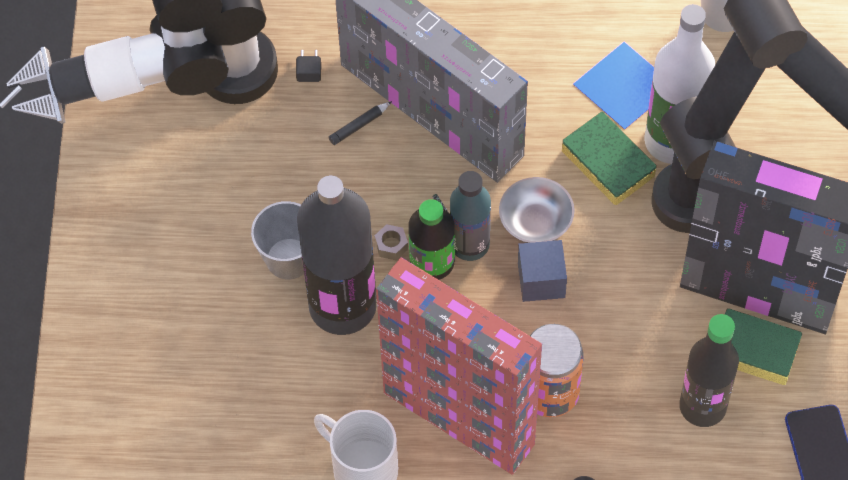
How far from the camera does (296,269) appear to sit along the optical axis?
9.548 ft

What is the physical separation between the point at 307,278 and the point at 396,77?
1.102 ft

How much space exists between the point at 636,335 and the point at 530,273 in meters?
0.16

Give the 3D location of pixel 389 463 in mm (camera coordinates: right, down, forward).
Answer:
(-42, 269, 2735)

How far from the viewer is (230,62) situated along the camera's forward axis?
118.62 inches

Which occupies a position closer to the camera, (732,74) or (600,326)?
(732,74)

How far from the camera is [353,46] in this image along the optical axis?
3018 millimetres

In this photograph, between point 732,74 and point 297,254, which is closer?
point 732,74

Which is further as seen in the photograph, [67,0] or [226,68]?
[67,0]

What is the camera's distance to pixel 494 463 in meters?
2.82

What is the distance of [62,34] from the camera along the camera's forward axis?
13.076 ft

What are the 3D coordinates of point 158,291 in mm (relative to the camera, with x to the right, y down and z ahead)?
(-343, 67, 2937)

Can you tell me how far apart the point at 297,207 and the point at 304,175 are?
0.375ft

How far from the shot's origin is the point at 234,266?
2.95 metres

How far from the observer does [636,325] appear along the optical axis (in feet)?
9.53

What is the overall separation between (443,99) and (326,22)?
10.85 inches

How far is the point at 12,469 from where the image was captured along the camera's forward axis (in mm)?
3605
